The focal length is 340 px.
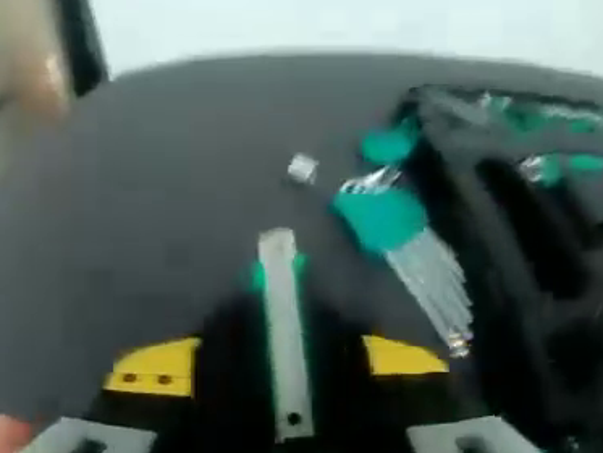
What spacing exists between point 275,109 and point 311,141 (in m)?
0.078

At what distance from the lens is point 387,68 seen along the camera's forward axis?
0.416m

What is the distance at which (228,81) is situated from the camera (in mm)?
402

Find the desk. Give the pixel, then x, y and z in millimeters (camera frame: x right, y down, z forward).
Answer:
(123,207), at (-124, -11, 217)

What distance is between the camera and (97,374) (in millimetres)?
126

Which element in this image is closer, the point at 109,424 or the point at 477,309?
the point at 109,424

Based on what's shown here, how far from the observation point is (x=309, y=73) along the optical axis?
0.406 meters

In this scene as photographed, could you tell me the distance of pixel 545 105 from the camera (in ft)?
0.845

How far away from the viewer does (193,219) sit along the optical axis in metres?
0.207

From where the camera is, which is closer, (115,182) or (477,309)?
(477,309)

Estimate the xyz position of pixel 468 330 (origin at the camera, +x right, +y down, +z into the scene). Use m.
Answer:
(0.077, 0.050, 0.141)

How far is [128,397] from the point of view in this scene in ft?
0.241

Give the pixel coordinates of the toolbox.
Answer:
[592, 224]

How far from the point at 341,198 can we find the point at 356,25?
1.361ft

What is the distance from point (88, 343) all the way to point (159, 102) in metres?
0.321

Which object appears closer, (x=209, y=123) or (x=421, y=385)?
(x=421, y=385)

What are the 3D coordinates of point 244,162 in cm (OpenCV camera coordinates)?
(-4.3, -4.8, 25.4)

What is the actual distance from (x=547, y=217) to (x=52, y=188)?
361mm

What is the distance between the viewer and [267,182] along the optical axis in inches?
9.17
